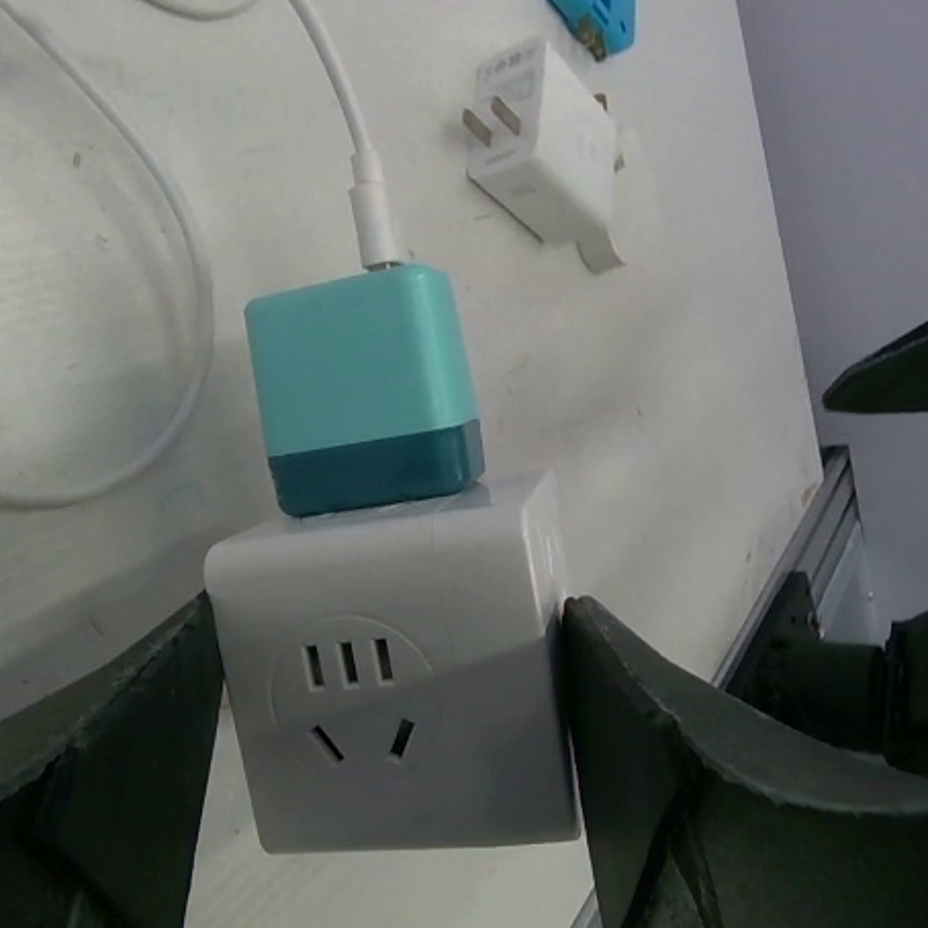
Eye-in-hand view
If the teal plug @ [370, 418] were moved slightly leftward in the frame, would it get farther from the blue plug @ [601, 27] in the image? yes
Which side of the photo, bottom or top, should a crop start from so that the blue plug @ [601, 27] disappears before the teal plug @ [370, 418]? top
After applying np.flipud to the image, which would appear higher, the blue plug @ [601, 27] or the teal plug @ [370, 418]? the teal plug
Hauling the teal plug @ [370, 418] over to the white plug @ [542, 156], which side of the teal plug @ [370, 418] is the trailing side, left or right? left
